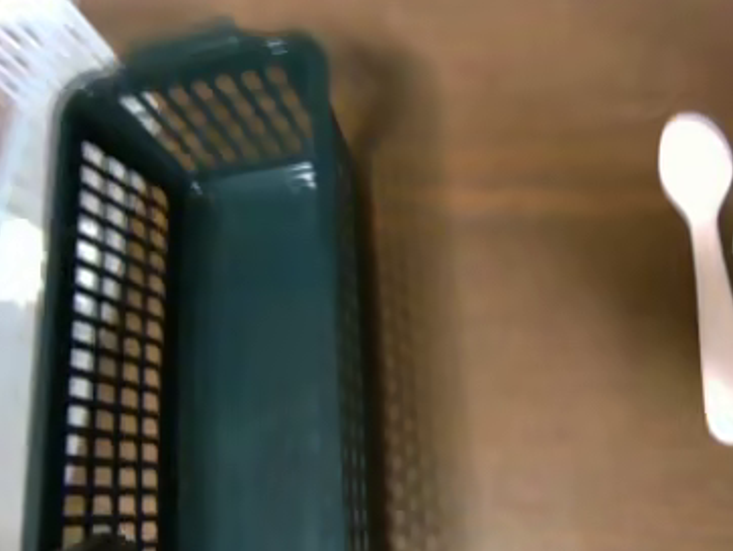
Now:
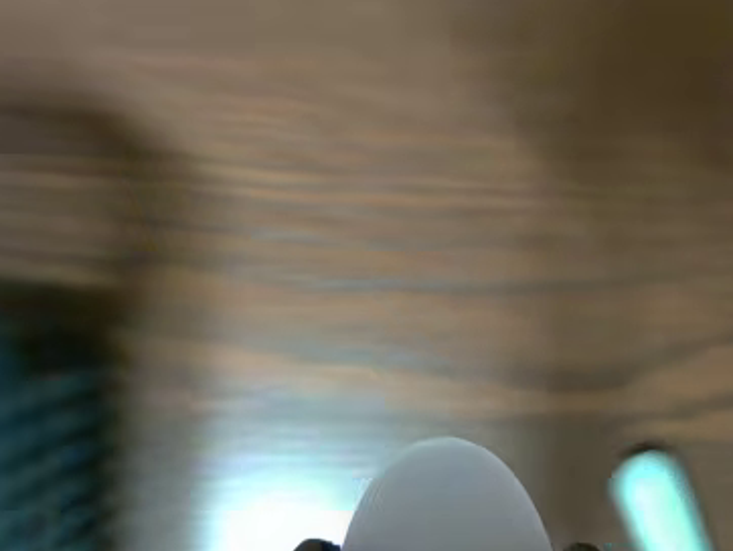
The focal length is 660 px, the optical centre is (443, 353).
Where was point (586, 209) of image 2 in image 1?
[686, 66]
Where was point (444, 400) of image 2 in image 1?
[589, 200]
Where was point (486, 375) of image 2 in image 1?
[621, 181]
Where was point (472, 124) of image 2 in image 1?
[601, 25]
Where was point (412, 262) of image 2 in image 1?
[562, 111]
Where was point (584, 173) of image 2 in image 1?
[682, 45]
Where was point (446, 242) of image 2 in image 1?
[586, 96]
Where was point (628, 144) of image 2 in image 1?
[712, 25]
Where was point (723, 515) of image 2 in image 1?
out of view
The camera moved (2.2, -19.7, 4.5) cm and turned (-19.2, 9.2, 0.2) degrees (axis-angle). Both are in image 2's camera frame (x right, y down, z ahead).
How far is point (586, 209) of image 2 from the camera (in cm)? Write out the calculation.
Match in image 1: (686, 66)
Lens distortion: small
With the camera's turn undone = (686, 66) rotated by (19.2, -9.2, -0.2) degrees = (611, -231)
Shift in y = -231 - 209 = -440 px
Pixels from centre = -231 - 353 = -584 px
Depth = (focal length * move down - pixels from centre * move ahead) / shift = (660 * (-19.7) - (-584) * 4.5) / (-440) = (-13002 - (-2628)) / (-440) = -10374 / (-440) = 23.6 cm
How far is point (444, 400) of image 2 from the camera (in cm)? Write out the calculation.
Match in image 1: (589, 200)
Lens distortion: small
With the camera's turn undone = (589, 200) rotated by (19.2, -9.2, -0.2) degrees = (492, -57)
Shift in y = -57 - 400 = -457 px
Pixels from centre = -57 - 353 = -410 px
Depth = (focal length * move down - pixels from centre * move ahead) / shift = (660 * (-19.7) - (-410) * 4.5) / (-457) = (-13002 - (-1845)) / (-457) = -11157 / (-457) = 24.4 cm
